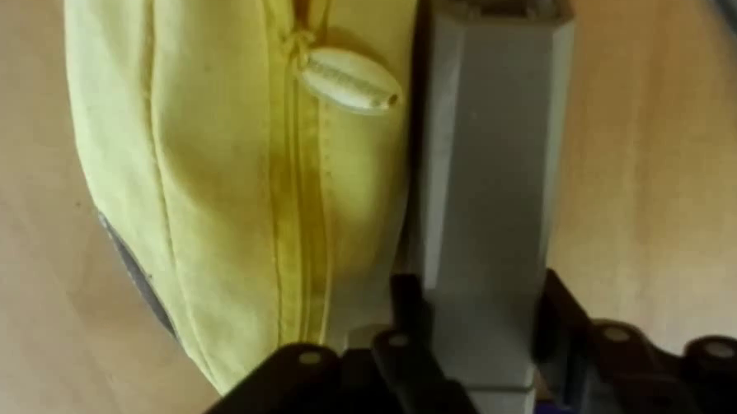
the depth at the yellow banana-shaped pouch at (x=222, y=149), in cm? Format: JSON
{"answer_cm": 13.4}
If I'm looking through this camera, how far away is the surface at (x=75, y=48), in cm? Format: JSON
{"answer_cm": 14.3}
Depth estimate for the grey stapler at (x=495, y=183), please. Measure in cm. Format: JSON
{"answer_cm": 13.8}
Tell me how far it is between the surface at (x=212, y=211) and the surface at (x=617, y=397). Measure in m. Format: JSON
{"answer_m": 0.094}
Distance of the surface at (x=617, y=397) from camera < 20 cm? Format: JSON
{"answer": true}
